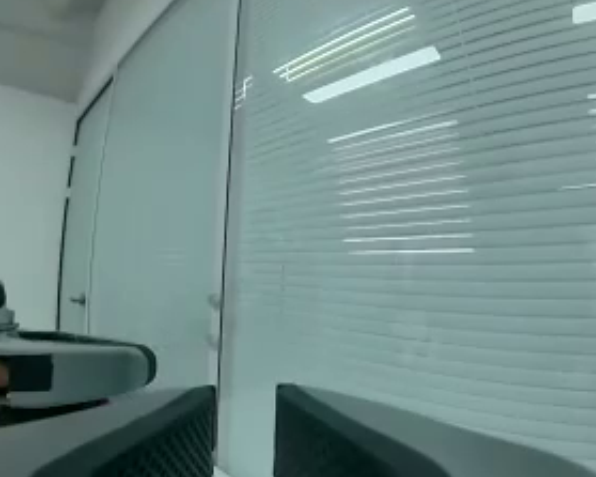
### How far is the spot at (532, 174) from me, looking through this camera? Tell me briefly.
About 38.8 cm.

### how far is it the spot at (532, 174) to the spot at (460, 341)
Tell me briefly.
approx 24.8 cm

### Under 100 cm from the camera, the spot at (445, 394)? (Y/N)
Y

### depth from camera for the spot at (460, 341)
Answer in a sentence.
I'd say 43.5 cm.

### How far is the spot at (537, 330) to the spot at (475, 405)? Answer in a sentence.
They're about 13.4 cm apart.

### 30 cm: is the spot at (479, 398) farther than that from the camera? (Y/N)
Y

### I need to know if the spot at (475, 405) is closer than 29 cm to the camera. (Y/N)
N

